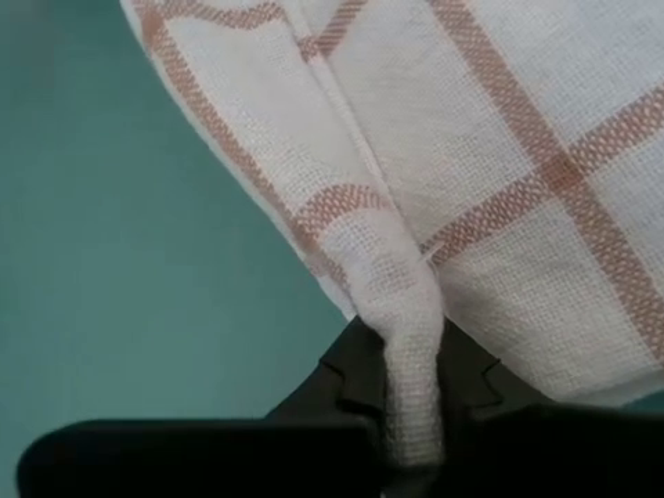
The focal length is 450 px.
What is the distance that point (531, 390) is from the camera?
0.208 feet

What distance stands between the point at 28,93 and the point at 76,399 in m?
0.143

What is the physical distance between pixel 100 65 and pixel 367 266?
0.159 m

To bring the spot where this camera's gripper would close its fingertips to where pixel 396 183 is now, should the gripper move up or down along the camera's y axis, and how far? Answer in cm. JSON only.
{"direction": "up", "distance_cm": 3.7}

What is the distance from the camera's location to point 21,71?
0.708 ft

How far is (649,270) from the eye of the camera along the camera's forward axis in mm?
94

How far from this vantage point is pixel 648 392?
0.096 m

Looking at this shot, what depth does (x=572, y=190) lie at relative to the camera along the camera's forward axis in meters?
0.101

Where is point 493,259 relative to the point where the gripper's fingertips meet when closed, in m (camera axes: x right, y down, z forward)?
(0.026, -0.017, 0.002)

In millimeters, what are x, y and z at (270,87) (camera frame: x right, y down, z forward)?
(-17, -45, 127)

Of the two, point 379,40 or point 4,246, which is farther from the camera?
point 4,246

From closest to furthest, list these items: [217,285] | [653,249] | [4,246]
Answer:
[653,249] < [217,285] < [4,246]

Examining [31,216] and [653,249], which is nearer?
[653,249]

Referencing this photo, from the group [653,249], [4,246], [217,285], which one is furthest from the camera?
[4,246]

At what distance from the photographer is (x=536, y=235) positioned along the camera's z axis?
0.346ft

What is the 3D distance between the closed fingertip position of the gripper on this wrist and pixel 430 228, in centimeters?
2.9

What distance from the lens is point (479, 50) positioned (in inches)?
4.30

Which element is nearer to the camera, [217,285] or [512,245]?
[512,245]

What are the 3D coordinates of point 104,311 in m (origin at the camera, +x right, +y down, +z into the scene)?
(-0.096, 0.027, 0.190)

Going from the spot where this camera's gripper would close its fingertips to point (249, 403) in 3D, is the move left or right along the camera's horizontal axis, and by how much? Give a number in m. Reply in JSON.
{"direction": "left", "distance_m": 0.042}

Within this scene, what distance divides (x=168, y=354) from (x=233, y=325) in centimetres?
3.5

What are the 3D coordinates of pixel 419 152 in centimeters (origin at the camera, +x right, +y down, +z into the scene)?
(2.4, -2.6, 12.0)

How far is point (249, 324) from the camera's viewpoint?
0.152 m

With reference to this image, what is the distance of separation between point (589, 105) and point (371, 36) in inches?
2.37

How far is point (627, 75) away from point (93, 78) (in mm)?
193

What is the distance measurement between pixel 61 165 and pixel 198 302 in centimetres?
9.9

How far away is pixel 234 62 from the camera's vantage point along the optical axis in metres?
0.129
